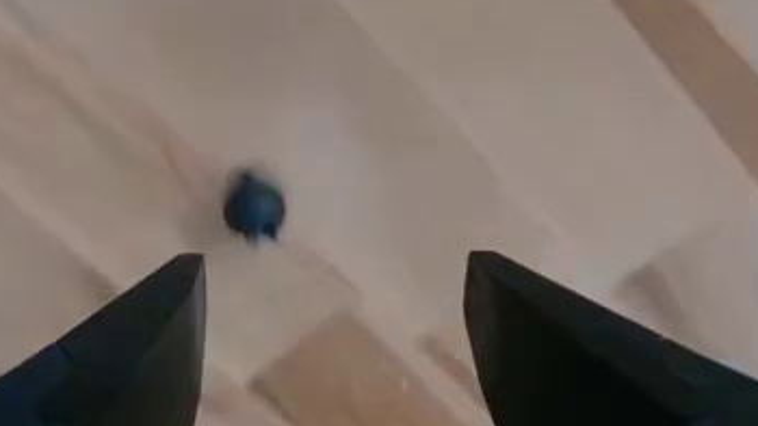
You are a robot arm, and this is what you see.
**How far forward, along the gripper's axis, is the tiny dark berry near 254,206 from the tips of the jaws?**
That'd be 2.2 in.

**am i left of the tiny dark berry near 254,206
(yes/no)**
no

